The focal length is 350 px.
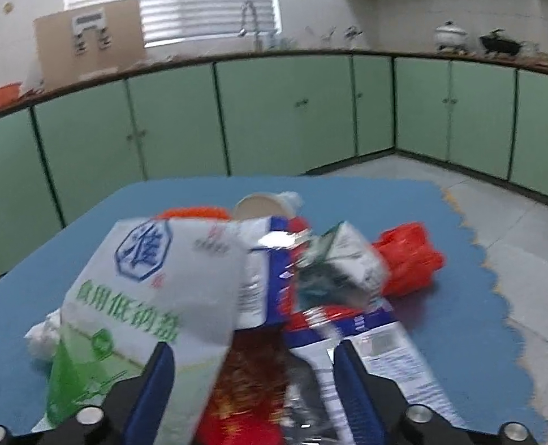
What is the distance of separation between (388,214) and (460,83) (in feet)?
6.50

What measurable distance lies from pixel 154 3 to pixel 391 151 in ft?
6.31

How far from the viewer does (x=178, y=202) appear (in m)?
0.49

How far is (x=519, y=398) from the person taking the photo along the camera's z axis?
5.93 inches

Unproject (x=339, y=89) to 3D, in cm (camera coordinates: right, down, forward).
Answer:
(40.7, -82.3, 201.6)

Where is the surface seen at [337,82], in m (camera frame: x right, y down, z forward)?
(0.391, -0.859, 1.992)

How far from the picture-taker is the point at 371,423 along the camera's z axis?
0.07 meters

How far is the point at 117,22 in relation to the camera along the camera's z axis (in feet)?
4.62

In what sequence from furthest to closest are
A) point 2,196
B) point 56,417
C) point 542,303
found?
point 2,196
point 542,303
point 56,417

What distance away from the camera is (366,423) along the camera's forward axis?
0.08 m

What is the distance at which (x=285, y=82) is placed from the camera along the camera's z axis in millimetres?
1786

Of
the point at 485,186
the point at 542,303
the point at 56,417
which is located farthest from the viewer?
the point at 485,186

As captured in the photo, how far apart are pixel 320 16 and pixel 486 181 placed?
171.5 centimetres

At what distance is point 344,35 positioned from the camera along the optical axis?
2538mm

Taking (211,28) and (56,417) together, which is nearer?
(56,417)

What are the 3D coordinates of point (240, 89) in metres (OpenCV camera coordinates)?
(-0.163, -0.674, 1.665)

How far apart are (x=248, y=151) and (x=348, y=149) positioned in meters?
0.74

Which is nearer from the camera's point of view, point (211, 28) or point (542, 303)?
point (542, 303)

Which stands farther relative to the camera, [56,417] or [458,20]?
[458,20]

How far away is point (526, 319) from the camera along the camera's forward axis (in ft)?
2.79

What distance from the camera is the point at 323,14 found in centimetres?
238.3

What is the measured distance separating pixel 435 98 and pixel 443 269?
7.098ft

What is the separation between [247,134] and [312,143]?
0.44 m
